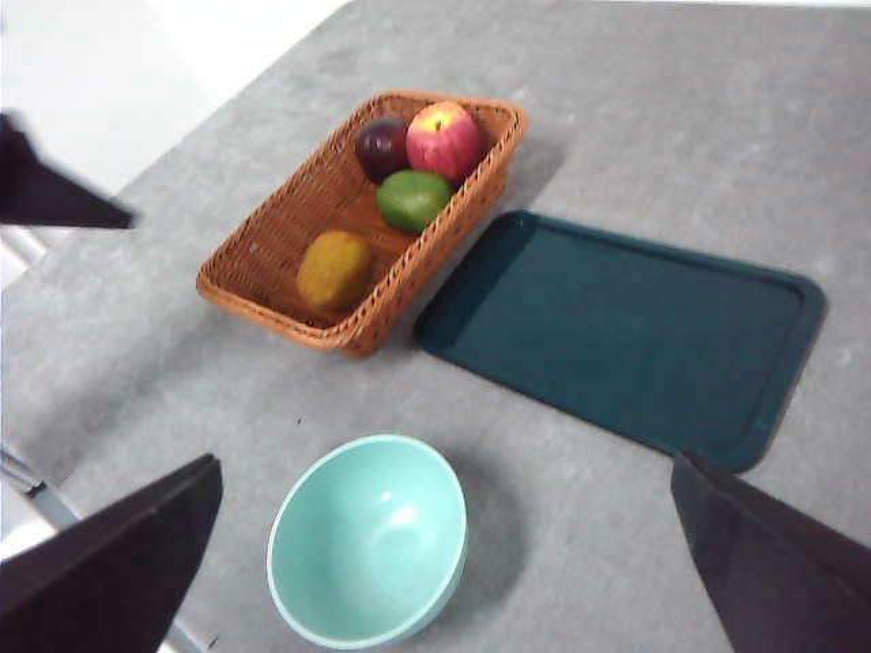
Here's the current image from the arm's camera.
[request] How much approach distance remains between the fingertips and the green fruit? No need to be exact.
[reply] 420 mm
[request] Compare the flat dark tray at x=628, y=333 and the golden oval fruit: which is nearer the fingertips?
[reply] The flat dark tray
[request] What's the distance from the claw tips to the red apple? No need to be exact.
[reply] 449 mm
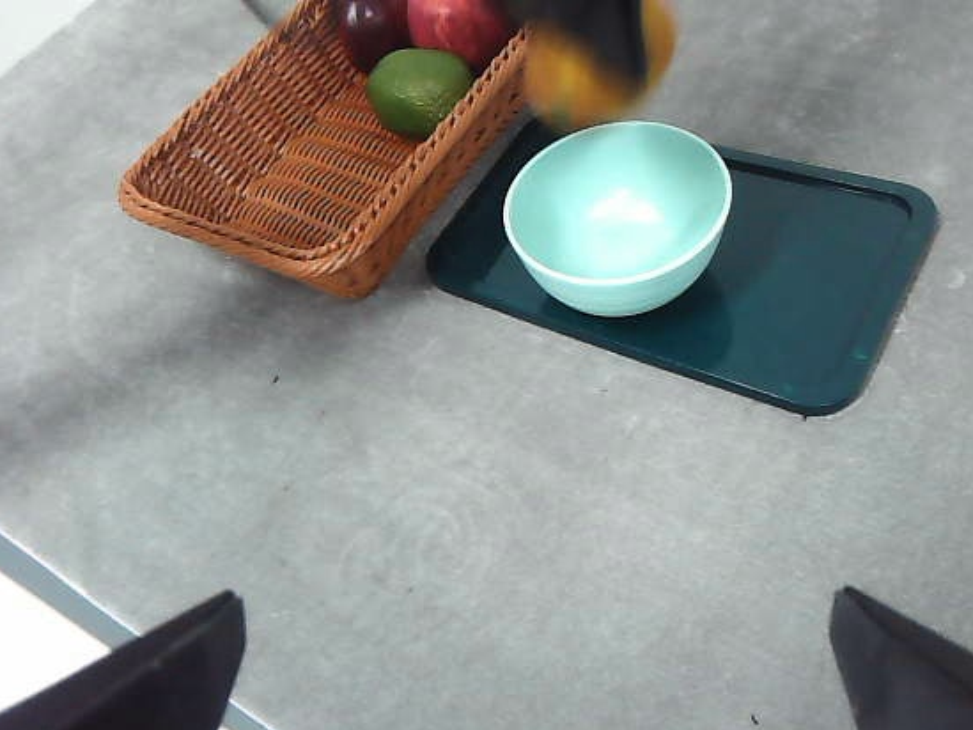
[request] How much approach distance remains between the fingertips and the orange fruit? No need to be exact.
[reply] 238 mm
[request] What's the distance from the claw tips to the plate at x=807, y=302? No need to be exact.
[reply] 353 mm
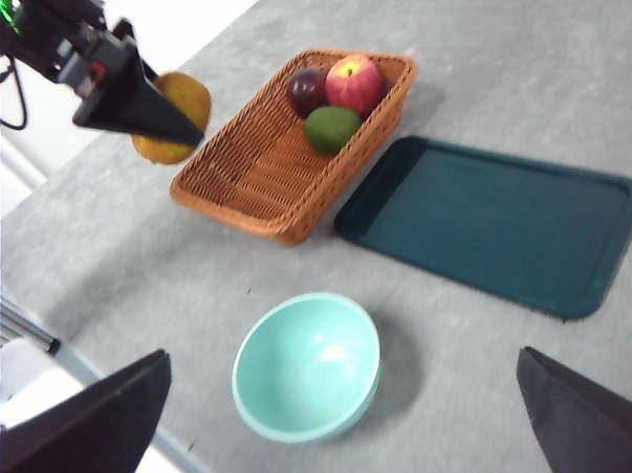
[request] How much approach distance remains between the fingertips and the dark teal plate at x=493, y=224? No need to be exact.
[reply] 327 mm
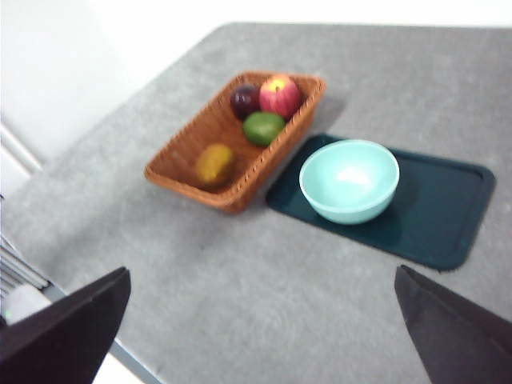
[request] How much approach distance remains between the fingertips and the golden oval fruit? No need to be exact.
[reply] 416 mm
